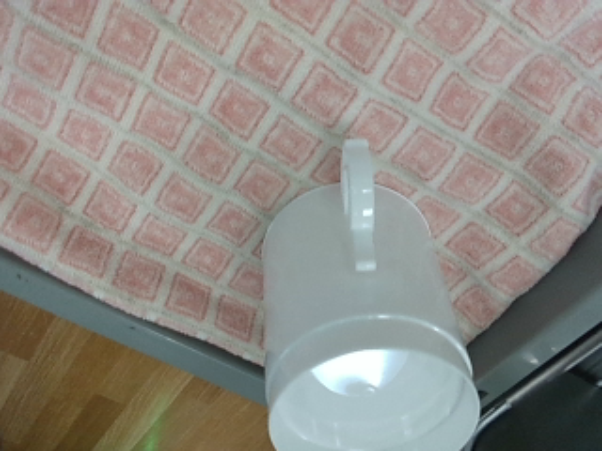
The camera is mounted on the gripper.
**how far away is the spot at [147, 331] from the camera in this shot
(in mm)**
About 240 millimeters from the camera.

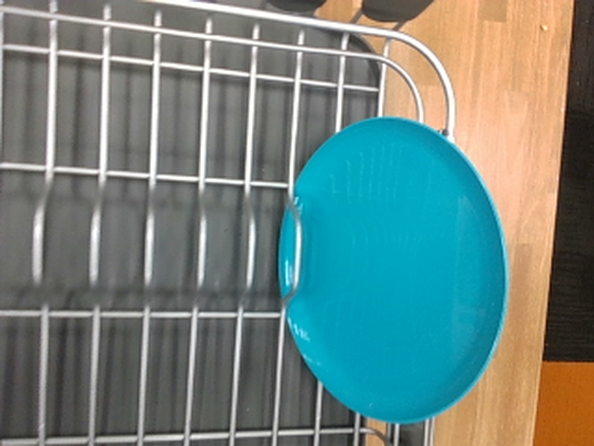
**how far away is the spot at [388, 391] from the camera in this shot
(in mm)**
About 339 millimeters from the camera.

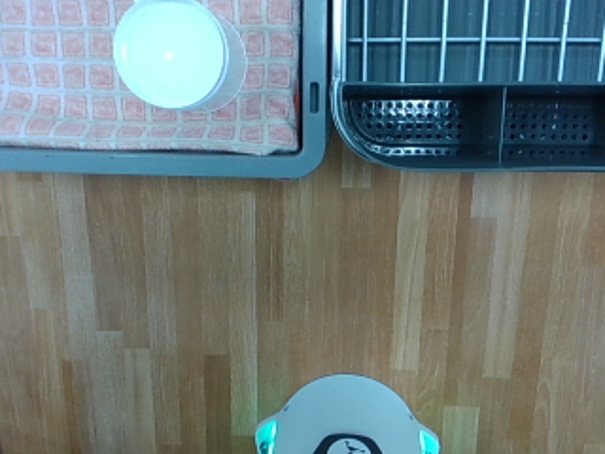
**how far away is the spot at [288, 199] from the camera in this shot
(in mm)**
About 537 millimeters from the camera.

